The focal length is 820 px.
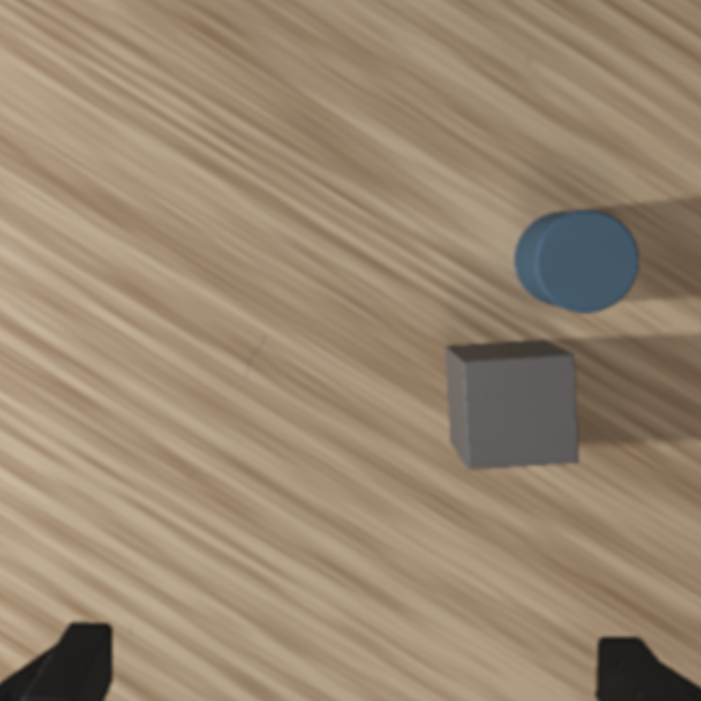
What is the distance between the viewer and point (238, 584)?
1.047 ft

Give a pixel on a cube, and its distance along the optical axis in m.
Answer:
[513,404], 0.276 m

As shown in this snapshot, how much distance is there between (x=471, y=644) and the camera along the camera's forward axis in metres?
0.327

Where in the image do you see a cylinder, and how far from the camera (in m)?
(577, 259), 0.276 m

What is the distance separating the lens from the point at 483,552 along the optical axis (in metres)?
0.322

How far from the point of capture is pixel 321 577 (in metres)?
0.320

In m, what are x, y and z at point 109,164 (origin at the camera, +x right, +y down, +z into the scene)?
(-0.089, -0.068, 0.293)

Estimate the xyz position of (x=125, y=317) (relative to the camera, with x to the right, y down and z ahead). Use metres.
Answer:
(-0.084, -0.013, 0.302)

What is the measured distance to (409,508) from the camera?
0.318 metres

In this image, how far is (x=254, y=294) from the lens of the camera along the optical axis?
0.994 ft

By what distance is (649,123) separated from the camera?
0.986ft

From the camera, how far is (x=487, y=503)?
1.046ft
